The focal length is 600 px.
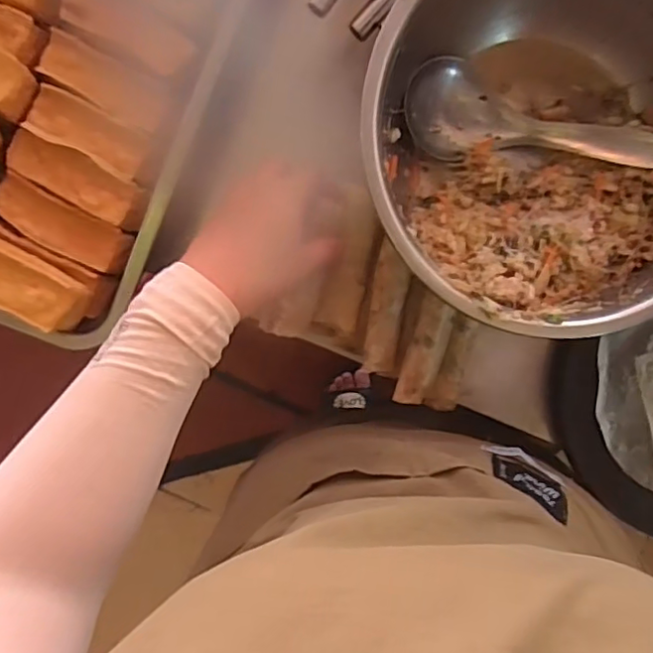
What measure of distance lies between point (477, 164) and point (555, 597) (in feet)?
1.232

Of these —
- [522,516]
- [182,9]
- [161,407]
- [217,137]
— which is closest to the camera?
[522,516]

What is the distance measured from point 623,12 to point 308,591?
49.7 cm

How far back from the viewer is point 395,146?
485mm

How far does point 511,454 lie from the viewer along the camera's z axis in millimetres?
421

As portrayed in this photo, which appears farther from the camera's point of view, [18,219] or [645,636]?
[18,219]

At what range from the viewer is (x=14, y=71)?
18.62 inches

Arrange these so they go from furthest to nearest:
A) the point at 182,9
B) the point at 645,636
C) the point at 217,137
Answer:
the point at 217,137
the point at 182,9
the point at 645,636

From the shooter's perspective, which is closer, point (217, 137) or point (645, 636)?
point (645, 636)

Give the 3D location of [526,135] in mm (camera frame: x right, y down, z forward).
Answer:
(164, -154, 489)

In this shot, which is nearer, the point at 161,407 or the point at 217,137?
the point at 161,407

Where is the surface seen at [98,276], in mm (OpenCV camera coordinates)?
(-180, -38, 495)

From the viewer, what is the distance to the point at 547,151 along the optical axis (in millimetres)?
500

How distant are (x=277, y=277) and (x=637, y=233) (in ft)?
0.930

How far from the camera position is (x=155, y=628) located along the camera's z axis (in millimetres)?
204

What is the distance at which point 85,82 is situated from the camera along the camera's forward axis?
0.498 m

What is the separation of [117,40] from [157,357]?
0.291 m

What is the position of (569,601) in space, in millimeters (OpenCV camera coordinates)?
(85, 96, 195)

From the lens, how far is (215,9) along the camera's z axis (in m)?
0.484

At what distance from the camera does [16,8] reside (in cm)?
48.9

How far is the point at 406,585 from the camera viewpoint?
20.7 cm

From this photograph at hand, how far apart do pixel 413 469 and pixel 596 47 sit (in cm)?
39.2

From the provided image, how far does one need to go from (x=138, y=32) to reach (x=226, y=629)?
454mm
